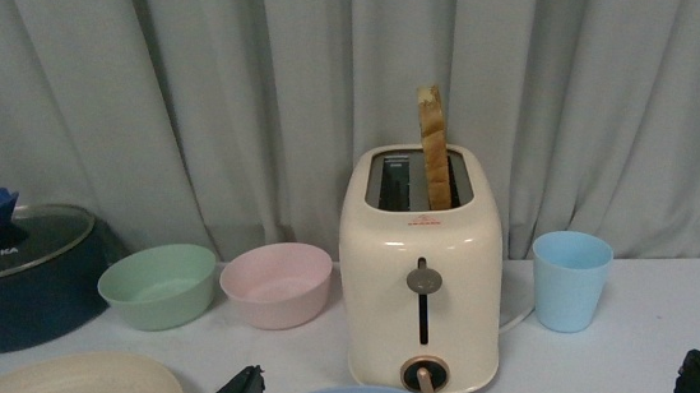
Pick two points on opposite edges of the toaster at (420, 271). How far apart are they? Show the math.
True size ≈ 12.1 cm
Endpoints: (341, 271), (500, 271)
Apparent size = 500 - 341 = 159 px
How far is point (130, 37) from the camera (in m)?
0.465
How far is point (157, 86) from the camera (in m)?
0.497
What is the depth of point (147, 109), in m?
0.504
